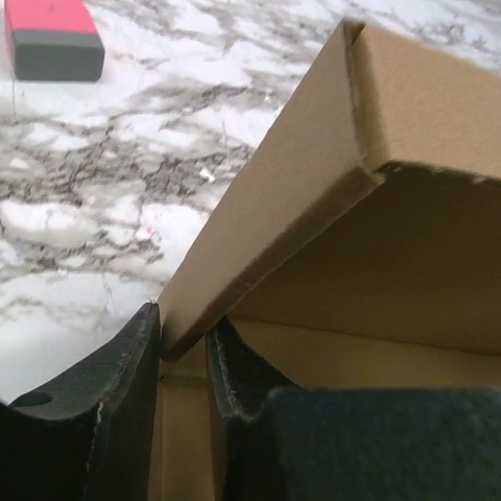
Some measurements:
* **the box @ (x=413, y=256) sideways correction:** right 5.9 centimetres
